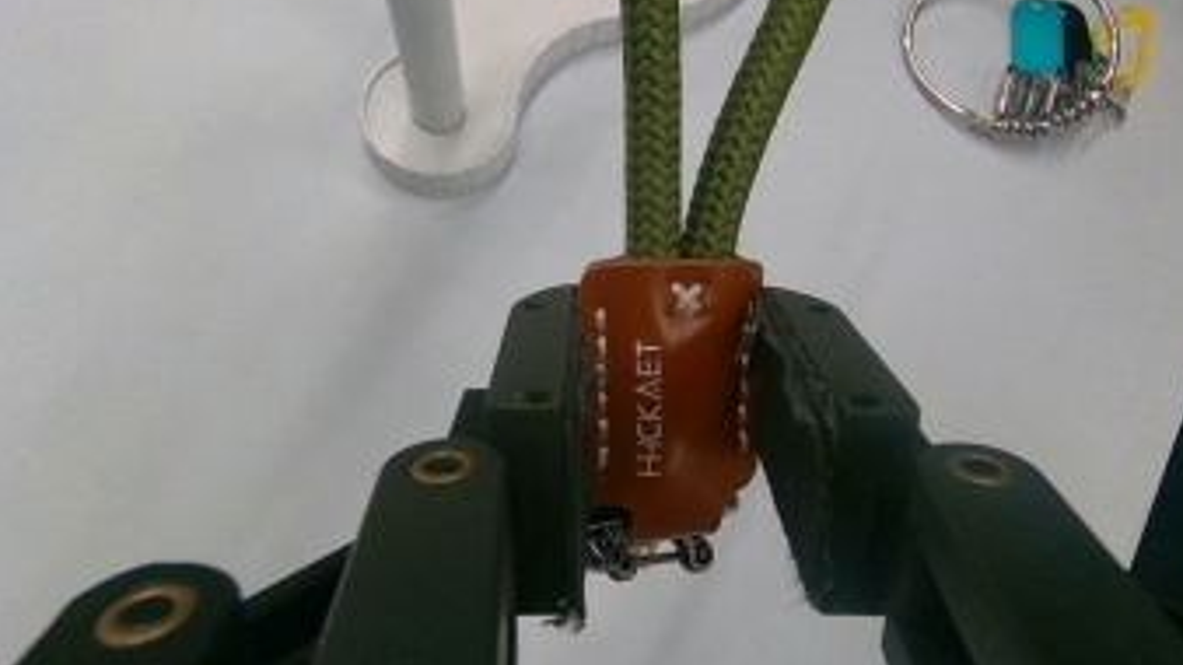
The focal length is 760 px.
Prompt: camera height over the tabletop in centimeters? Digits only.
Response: 26.5

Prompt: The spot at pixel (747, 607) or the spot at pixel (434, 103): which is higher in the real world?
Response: spot at pixel (434, 103)

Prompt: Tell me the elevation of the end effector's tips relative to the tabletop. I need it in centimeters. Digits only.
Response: 16.5

